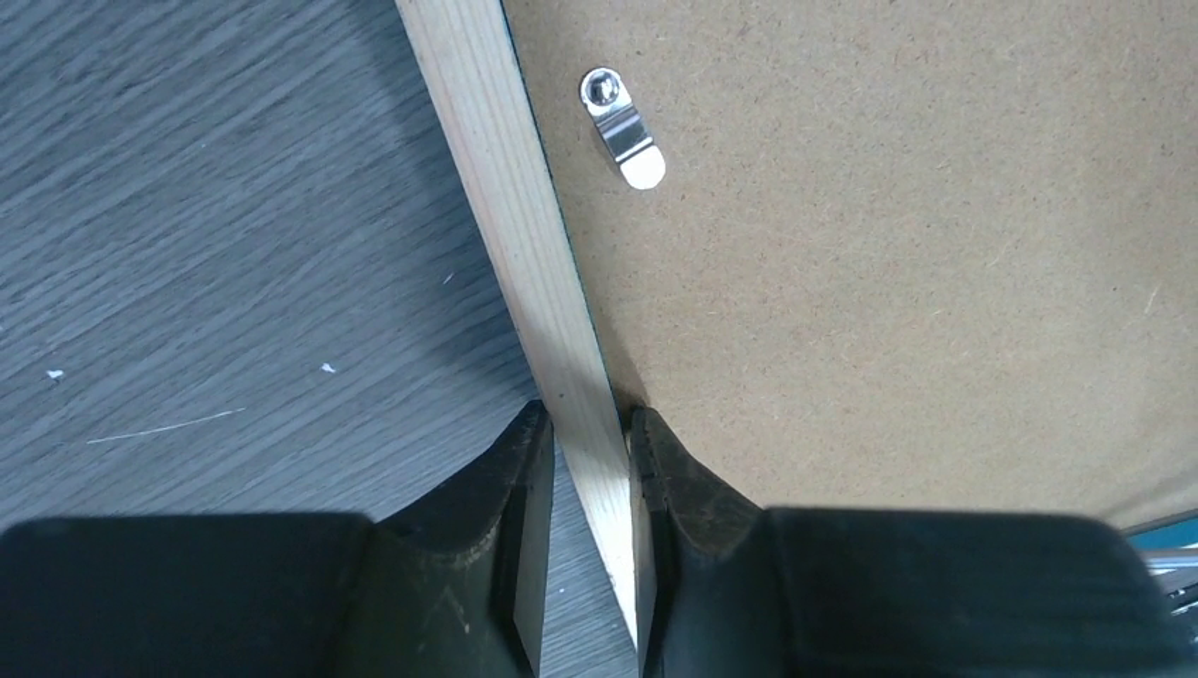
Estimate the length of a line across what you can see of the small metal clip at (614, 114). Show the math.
Actual size ≈ 2.5 cm
Edges: (590, 71), (654, 186)
Size in the image = sqrt((654 - 590)^2 + (186 - 71)^2) = 132 px
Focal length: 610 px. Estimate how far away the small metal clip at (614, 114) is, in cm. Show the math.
Depth = focal length * actual size / size in the image = 610 * 2.5 / 132 = 11.6 cm
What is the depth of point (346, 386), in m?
0.144
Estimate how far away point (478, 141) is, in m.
0.110
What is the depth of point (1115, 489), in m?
0.199
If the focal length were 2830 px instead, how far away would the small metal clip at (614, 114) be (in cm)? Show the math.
Depth = focal length * actual size / size in the image = 2830 * 2.5 / 132 = 53.6 cm
